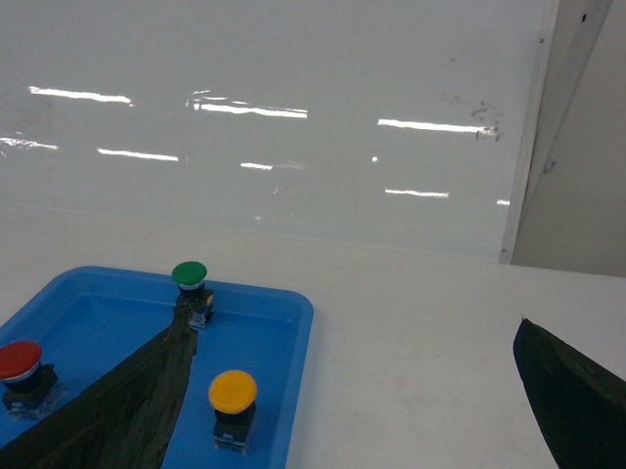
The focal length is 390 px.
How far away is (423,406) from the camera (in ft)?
1.323

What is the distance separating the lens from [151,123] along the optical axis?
2.075 feet

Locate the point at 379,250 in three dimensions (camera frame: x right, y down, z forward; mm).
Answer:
(98, 7, 625)

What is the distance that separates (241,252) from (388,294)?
9.05 inches

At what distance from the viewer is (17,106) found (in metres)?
0.651

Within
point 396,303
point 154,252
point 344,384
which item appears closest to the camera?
point 344,384

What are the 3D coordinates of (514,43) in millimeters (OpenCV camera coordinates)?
(290, -298, 568)

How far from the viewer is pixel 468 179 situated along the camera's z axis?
61.2 centimetres

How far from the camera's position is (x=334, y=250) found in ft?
2.029

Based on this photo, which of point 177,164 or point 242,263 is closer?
point 242,263

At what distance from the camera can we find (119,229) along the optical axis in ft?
2.094

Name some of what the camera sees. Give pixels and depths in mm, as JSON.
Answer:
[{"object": "yellow button", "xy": [233, 399], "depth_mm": 310}]

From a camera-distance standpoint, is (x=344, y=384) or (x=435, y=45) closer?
(x=344, y=384)

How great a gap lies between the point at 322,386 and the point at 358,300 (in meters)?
0.143

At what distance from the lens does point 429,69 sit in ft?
1.912

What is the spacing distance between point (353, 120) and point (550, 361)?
0.562m

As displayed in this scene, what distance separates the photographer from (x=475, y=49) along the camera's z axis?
0.573 metres

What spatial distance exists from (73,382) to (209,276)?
0.202 meters
